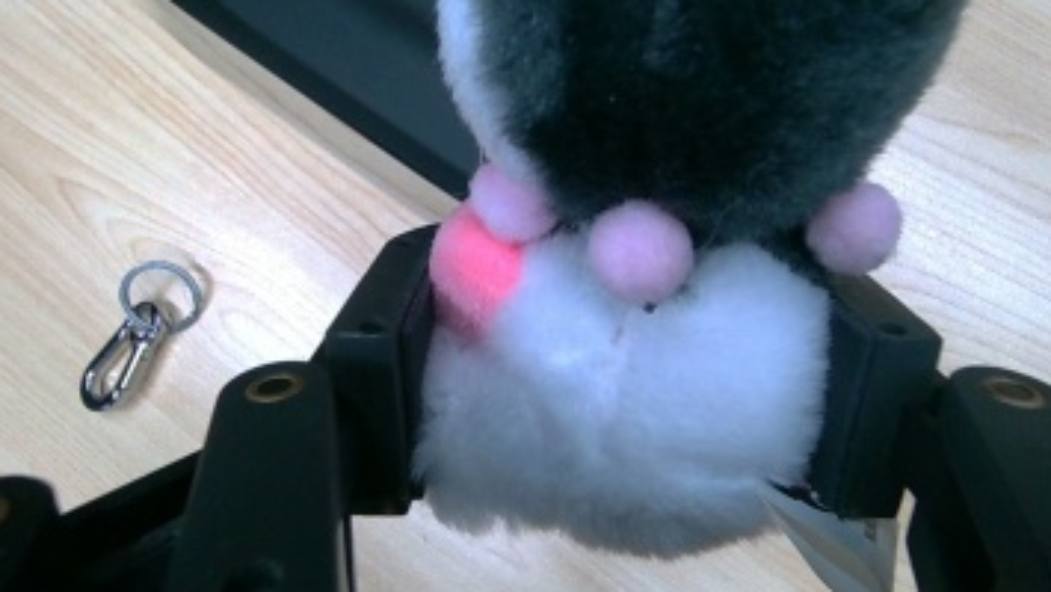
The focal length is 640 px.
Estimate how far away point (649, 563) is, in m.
0.226
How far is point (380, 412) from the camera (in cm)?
7.8
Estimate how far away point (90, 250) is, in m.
0.269
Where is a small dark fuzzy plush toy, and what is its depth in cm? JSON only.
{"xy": [697, 39], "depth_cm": 6.3}
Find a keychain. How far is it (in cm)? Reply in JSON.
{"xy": [146, 327], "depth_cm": 25.2}
